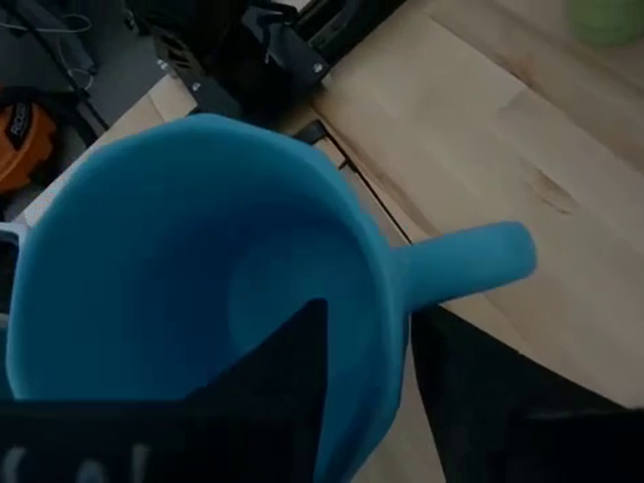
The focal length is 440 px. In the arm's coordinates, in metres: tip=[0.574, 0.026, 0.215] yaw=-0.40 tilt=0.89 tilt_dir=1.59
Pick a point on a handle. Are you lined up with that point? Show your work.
Handle: at (470, 258)
Spot straight below the gripper: (501, 398)
Gap right in the image ≈ 0.025 m (measured in the arm's xy plane; from this camera angle, the point appears left of the landing spot)
Gap up in the image ≈ 0.010 m
Image right, in the arm's axes = (cos(yaw), sin(yaw)) = (cos(-0.40), sin(-0.40)) = (0.921, -0.389)
Image up, in the arm's axes = (-sin(yaw), cos(yaw)) = (0.389, 0.921)
Move = gap right × image right + gap up × image up = 0.025 × (0.921, -0.389) + 0.010 × (0.389, 0.921) = (0.027, -0.001) m
Goal = tip + move = (0.574, 0.026) + (0.027, -0.001) = (0.601, 0.025) m
Length of the move = √(0.027² + (-0.001)²) = 0.027 m
Lined up (within 0.02 m)? 0.027 ≥ 0.02, so no
